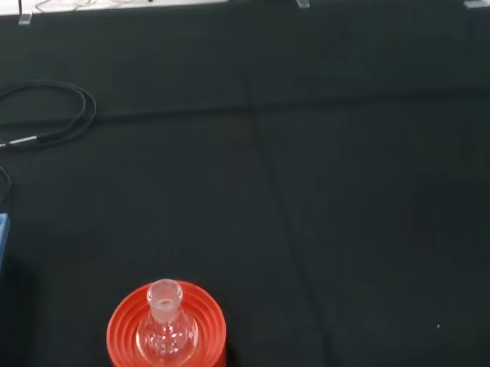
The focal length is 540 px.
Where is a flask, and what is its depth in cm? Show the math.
Location: (165, 329)
Opposite edges: (144, 318), (196, 331)
Size in pixels = sqrt((196 - 144)^2 + (331 - 318)^2) = 54 px
Real size ≈ 4.3 cm
Depth = focal length * real size / size in pixels = 540 * 4.3 / 54 = 43.0 cm
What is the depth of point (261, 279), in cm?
52.3
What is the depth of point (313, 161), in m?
0.65
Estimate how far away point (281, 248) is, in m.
0.55
